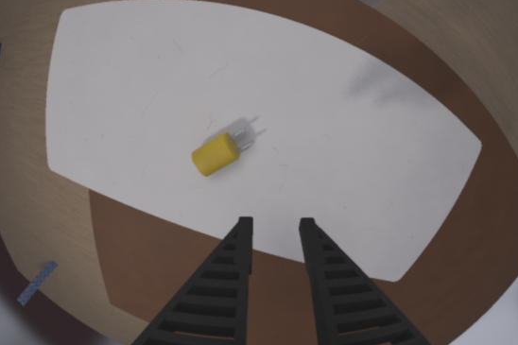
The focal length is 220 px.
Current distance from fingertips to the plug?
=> Approx. 3.6 in
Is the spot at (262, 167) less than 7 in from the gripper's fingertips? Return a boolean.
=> True
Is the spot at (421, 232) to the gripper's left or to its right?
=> Right
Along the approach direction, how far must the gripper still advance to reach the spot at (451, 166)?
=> Approx. 3.5 in
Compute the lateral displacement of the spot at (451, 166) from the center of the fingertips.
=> Right: 8.4 in
